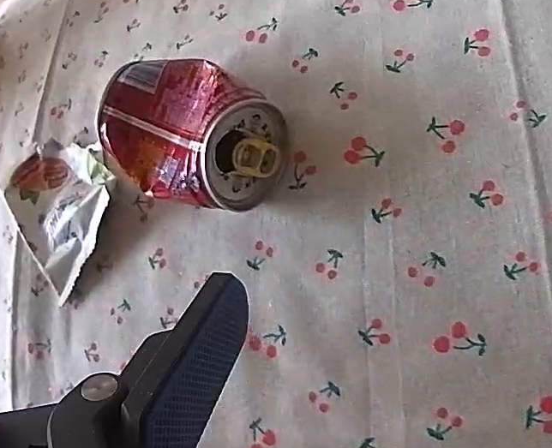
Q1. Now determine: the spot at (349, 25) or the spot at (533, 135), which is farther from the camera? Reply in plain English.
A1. The spot at (349, 25) is deeper.

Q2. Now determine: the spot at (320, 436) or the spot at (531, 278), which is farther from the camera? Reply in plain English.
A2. The spot at (320, 436) is deeper.

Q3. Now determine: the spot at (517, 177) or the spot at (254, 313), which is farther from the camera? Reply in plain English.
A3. The spot at (254, 313) is deeper.

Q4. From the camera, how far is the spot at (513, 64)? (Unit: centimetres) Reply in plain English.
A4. Roughly 19 centimetres.

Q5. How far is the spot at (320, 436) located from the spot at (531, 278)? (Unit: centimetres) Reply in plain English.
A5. Around 10 centimetres.

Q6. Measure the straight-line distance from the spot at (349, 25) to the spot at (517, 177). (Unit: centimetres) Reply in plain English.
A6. Around 11 centimetres.

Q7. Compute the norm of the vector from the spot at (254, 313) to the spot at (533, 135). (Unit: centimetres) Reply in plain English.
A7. 14 centimetres or so.

